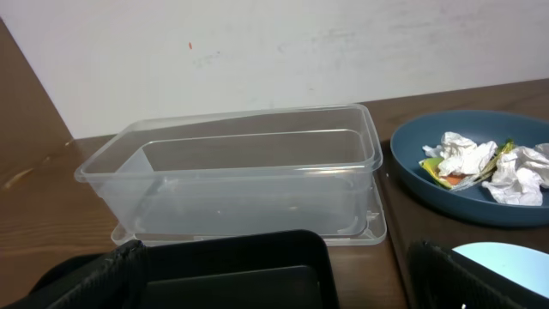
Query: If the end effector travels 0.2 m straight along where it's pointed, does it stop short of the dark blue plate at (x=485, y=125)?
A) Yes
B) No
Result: A
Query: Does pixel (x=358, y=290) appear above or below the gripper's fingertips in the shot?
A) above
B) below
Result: B
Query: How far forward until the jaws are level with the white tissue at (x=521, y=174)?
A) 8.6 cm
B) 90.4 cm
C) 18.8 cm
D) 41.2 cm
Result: C
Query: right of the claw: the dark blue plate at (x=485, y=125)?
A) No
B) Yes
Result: B
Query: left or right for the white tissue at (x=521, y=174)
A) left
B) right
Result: B
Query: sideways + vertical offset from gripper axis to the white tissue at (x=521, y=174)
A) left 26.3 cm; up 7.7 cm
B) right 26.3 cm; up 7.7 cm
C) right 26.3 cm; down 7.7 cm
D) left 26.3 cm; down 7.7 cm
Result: C
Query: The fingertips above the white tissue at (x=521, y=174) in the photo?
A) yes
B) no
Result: B
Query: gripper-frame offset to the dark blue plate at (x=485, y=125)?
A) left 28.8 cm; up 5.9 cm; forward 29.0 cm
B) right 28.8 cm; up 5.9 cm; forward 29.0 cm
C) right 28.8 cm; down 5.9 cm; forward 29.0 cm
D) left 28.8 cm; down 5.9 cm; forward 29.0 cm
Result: C
